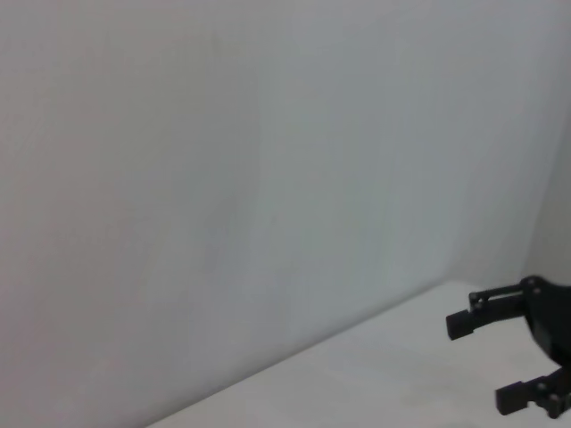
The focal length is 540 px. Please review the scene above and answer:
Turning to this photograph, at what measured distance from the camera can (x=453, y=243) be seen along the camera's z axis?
830 mm

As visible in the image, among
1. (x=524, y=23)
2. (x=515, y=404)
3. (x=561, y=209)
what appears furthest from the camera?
(x=561, y=209)

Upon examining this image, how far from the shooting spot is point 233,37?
0.413m

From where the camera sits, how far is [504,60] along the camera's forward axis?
72.5 centimetres

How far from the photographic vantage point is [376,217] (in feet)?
2.115

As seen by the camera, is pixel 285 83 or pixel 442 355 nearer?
pixel 285 83

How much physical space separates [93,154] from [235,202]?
0.139 meters

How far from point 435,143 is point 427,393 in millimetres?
301

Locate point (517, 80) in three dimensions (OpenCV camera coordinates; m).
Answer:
(0.333, -0.191, 0.771)

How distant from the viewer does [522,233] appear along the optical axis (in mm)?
1021

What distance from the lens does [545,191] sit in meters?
1.021

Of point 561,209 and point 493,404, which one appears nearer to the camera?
point 493,404

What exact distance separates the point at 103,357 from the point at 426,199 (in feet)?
1.502

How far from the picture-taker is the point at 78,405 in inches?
16.84

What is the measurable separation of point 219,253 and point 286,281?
4.27 inches

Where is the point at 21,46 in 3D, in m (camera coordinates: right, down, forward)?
(-0.149, -0.098, 0.318)

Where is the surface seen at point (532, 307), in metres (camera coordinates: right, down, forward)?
(0.178, 0.064, 0.387)

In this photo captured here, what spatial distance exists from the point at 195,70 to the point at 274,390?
319 millimetres

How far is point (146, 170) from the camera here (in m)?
0.401

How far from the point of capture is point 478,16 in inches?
25.25

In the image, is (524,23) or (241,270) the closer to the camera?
(241,270)

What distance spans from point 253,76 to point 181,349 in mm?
247

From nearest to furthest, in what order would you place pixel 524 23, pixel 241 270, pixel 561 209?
pixel 241 270 → pixel 524 23 → pixel 561 209
